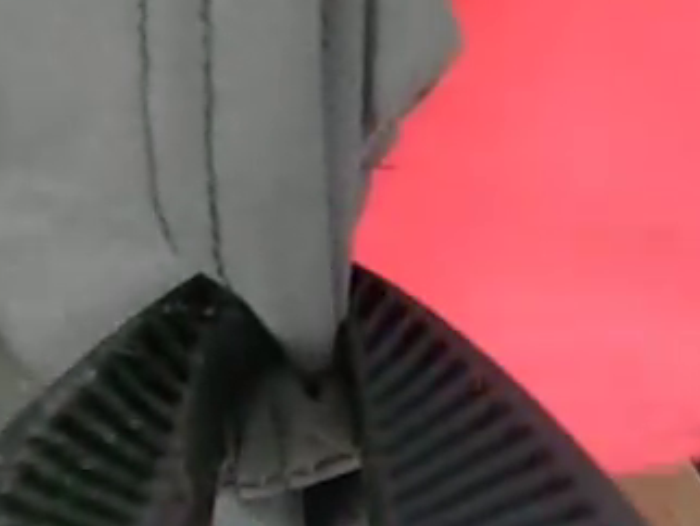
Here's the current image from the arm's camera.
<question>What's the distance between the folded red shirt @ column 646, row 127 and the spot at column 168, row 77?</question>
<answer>11.7 cm</answer>
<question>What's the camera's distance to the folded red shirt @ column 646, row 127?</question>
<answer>20.8 cm</answer>
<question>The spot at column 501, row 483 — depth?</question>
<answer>9.9 cm</answer>
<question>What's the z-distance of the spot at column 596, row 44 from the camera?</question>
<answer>20.0 cm</answer>
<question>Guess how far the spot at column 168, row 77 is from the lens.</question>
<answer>13.0 cm</answer>
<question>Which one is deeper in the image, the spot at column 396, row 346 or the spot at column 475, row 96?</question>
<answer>the spot at column 475, row 96</answer>
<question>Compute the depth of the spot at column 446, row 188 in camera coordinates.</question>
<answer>21.7 cm</answer>
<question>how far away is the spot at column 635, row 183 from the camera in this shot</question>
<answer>21.4 cm</answer>
